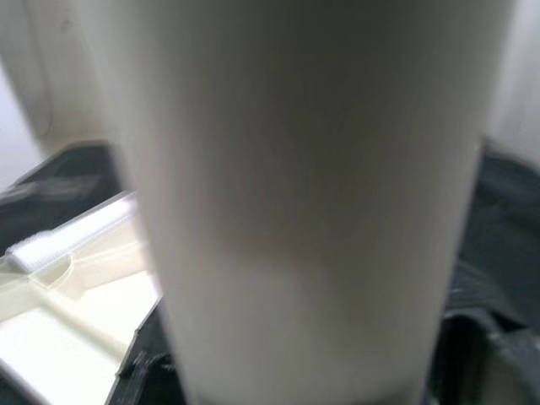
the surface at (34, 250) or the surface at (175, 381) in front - The surface at (175, 381)
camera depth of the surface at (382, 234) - 5.3 cm
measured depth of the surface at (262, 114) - 4.5 cm
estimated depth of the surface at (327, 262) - 5.4 cm
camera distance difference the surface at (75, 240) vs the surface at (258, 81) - 27.2 cm
